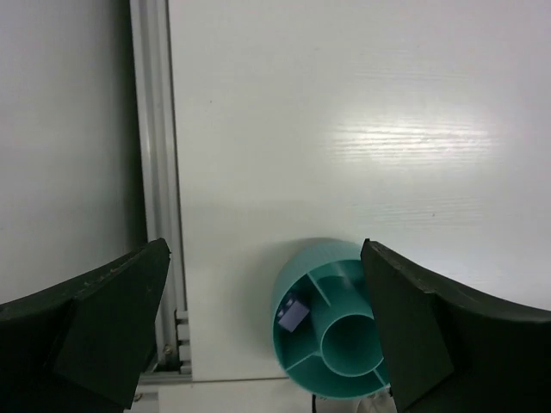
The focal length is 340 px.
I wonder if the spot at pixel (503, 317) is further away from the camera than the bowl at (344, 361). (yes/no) No.
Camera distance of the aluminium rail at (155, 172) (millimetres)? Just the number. 410
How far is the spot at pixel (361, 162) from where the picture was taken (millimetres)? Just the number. 393
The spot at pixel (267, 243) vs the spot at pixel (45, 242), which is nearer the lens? spot at pixel (45, 242)
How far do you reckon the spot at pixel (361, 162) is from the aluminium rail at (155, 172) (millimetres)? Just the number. 247
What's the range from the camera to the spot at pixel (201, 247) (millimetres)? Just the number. 400
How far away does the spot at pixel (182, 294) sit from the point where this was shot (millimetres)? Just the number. 418
